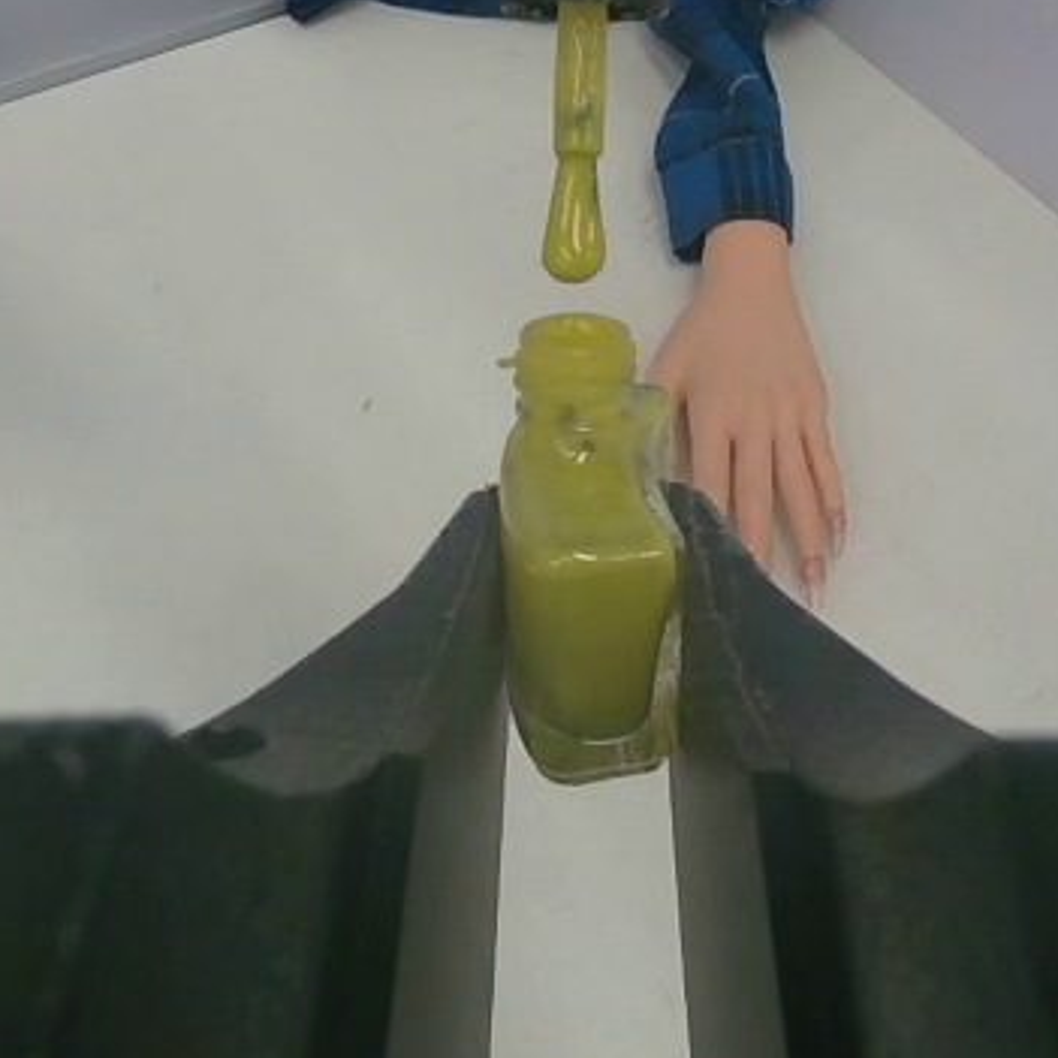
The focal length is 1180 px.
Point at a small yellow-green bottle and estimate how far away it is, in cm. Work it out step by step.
Pixel: (592, 565)
Edge pixels: (581, 317), (601, 775)
Apparent span = sqrt((601 - 581)**2 + (775 - 317)**2) = 458 px
Real span ~ 4.7 cm
Distance = focal length * real span / apparent span = 1180 * 4.7 / 458 = 12.1 cm
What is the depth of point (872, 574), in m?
0.55
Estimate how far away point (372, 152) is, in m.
0.68
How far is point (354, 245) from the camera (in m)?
0.64
